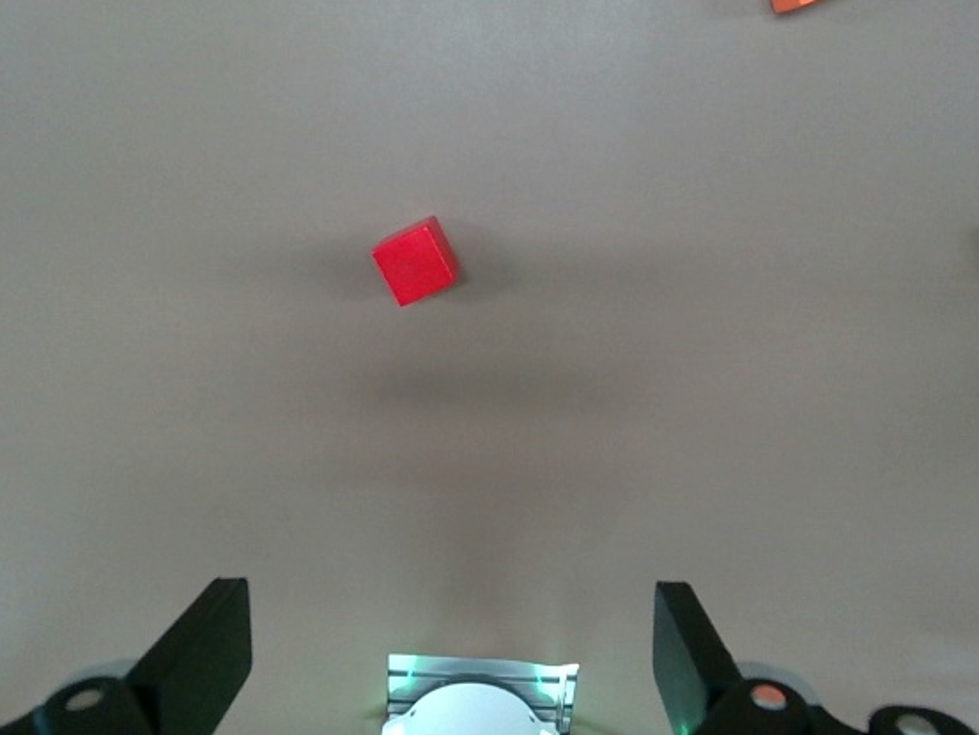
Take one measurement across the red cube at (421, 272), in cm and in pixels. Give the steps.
True size ~ 5.5 cm
Edge pixels: (400, 230), (433, 295)
Size in the image = sqrt((433 - 400)**2 + (295 - 230)**2) = 73 px
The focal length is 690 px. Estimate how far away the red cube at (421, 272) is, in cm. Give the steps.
Distance = focal length * true size / size in the image = 690 * 5.5 / 73 = 52.0 cm
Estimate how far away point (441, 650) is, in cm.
70.6
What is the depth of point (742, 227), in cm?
55.8
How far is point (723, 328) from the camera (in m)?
0.586
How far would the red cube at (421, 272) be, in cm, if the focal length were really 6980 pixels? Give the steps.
Distance = focal length * true size / size in the image = 6980 * 5.5 / 73 = 525.9 cm
